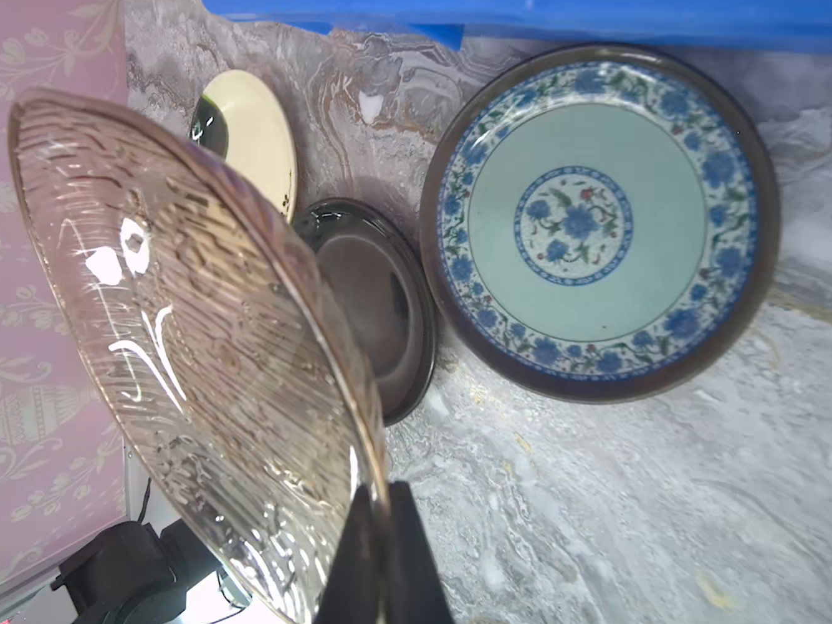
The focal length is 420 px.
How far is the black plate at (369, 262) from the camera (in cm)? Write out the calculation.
Real size ≈ 12.9 cm
Opposite edges: (335, 198), (424, 390)
Apparent size = √((424 - 335)² + (390 - 198)²) = 212 px
Depth = focal length × real size / apparent size = 420 × 12.9 / 212 = 25.6 cm
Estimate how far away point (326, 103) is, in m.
0.299
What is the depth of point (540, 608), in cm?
24.9
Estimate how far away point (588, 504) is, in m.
0.222
